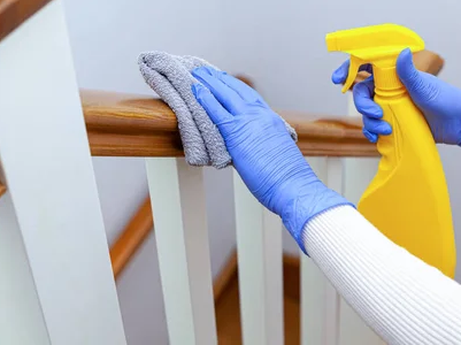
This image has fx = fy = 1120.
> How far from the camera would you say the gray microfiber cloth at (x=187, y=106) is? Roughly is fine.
99 centimeters
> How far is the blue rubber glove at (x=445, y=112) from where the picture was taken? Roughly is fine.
123 centimeters
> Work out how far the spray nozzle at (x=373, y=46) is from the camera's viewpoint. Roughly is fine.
113 centimeters
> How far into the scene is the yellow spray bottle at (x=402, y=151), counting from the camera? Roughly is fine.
117 centimeters
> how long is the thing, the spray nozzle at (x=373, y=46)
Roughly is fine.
10 centimeters
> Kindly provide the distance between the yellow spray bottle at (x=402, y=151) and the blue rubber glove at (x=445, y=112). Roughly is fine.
9 centimeters
